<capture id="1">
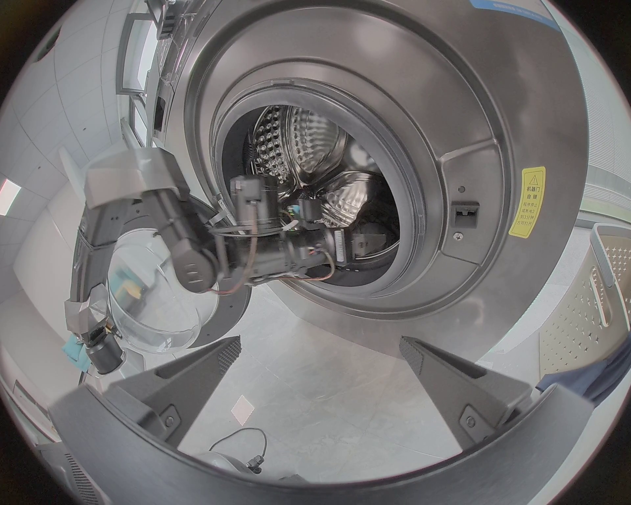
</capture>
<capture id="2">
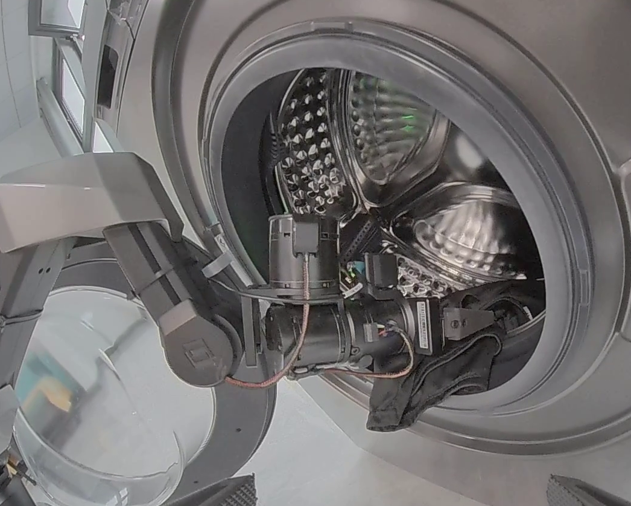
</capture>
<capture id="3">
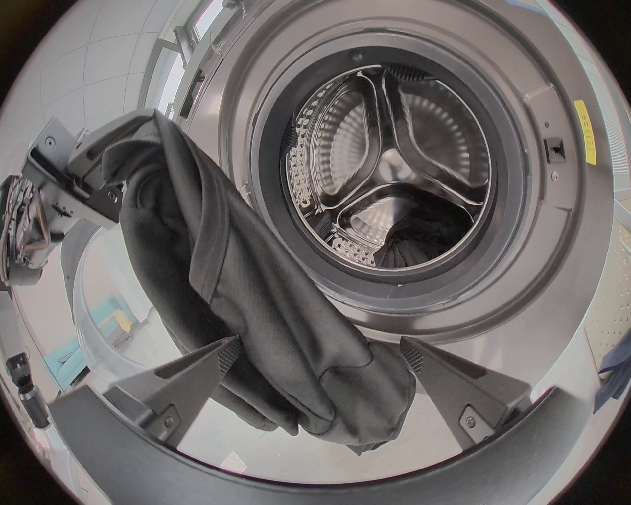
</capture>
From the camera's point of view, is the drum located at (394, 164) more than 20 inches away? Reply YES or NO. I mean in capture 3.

NO

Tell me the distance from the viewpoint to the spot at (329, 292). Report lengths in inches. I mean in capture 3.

10.7

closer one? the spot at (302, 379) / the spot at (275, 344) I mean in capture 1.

spot at (302, 379)

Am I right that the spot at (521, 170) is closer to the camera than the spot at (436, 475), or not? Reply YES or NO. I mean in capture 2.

YES

